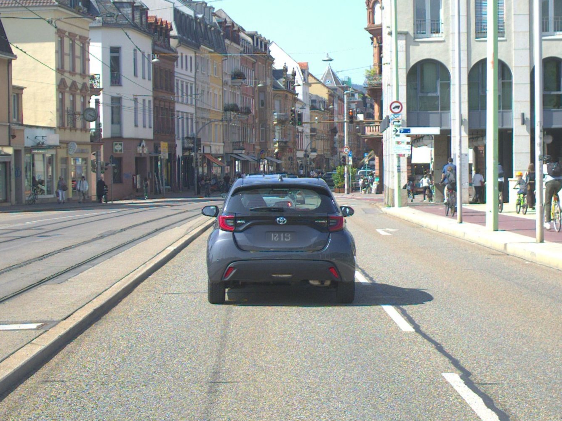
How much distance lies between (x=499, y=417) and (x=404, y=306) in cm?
758

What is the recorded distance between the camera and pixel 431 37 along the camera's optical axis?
220 ft

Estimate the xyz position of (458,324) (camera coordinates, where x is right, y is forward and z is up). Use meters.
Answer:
(1.80, 14.68, -1.16)

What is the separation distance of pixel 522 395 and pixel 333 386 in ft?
4.41

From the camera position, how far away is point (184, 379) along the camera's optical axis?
1070 centimetres

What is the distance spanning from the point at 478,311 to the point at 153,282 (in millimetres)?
5350

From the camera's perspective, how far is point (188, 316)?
1536 centimetres

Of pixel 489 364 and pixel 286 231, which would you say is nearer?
pixel 489 364

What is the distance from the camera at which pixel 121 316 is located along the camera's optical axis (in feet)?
50.3

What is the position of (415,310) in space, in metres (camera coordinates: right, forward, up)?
(1.50, 16.09, -1.11)

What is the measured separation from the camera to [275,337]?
43.9 ft

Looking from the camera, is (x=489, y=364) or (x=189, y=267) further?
(x=189, y=267)

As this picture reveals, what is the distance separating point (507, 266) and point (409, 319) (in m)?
9.62

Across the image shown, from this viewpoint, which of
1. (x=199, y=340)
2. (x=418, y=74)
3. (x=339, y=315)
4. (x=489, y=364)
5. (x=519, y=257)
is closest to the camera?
(x=489, y=364)

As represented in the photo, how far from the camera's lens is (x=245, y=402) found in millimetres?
9648

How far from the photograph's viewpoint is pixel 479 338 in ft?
44.1

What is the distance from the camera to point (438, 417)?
911 centimetres

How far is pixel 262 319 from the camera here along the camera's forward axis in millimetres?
15136

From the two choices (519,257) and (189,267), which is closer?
(189,267)

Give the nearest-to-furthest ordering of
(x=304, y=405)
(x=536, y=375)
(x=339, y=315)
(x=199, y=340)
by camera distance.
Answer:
(x=304, y=405), (x=536, y=375), (x=199, y=340), (x=339, y=315)

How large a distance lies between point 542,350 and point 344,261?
160 inches

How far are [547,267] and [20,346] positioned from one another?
13.8m

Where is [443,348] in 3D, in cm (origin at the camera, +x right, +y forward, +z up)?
(143, 1271, -121)
